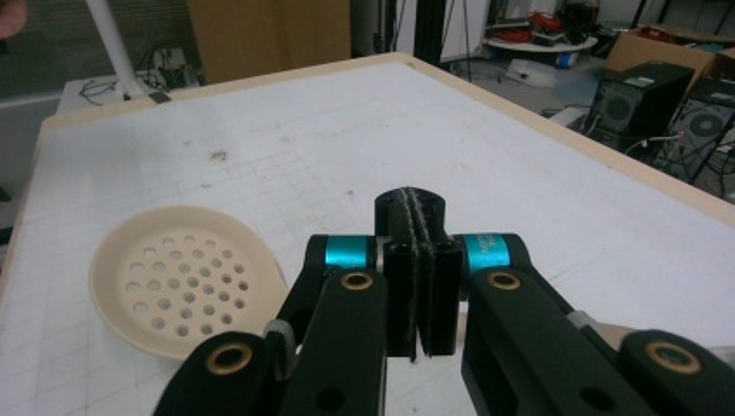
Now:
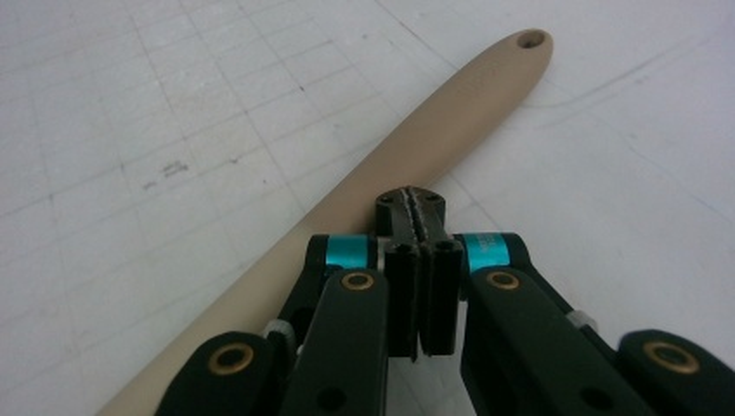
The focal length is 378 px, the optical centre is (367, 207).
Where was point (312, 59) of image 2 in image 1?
hidden
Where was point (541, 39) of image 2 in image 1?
hidden
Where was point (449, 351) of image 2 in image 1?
on the gripper
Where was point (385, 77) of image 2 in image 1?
hidden
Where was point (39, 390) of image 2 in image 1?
out of view
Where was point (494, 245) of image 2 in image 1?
on the gripper
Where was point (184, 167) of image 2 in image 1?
hidden
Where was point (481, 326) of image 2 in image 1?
on the gripper
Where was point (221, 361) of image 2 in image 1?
on the gripper
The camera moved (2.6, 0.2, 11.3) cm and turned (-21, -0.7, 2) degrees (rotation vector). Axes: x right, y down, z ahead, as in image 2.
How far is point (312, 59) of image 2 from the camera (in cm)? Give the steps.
In image 1: hidden, so can't triangulate
Depth by eye ≈ 15.7 cm
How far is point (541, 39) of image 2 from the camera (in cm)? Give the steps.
In image 1: hidden, so can't triangulate
Depth by eye ≈ 13.7 cm
